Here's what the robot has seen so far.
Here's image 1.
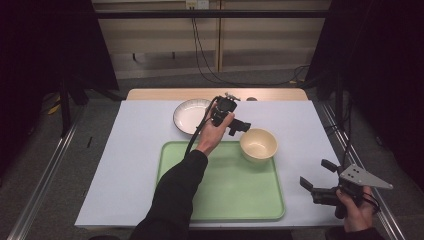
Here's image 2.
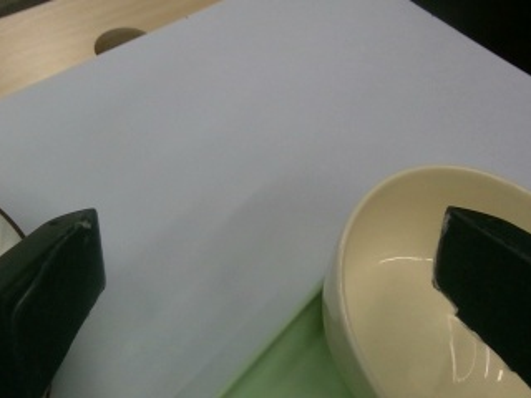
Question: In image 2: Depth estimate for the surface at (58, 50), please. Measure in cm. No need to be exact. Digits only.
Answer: 27

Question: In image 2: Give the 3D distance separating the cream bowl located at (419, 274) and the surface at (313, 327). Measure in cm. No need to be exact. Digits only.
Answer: 7

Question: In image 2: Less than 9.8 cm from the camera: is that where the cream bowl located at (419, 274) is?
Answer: no

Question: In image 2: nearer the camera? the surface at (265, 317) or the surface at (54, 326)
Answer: surface at (54, 326)

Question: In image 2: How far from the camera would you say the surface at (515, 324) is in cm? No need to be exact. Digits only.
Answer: 8

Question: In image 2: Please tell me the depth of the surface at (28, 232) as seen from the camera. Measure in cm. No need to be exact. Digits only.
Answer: 17

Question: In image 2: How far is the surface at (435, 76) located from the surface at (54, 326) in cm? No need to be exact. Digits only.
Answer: 32

